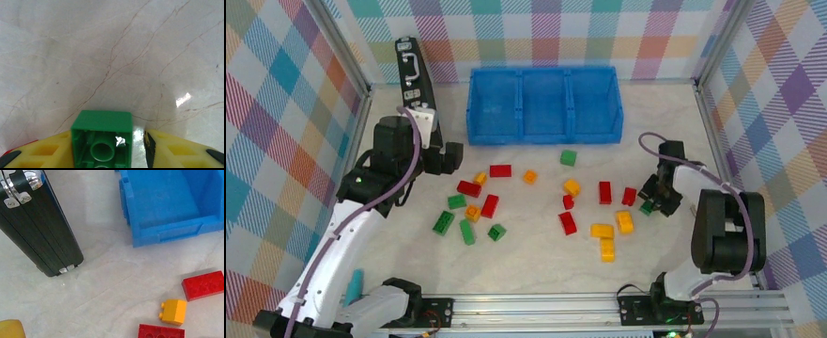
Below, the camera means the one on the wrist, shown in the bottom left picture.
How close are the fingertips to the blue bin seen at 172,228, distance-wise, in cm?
28.2 centimetres
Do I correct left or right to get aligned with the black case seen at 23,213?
left
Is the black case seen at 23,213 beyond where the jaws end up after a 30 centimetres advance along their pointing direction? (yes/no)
no
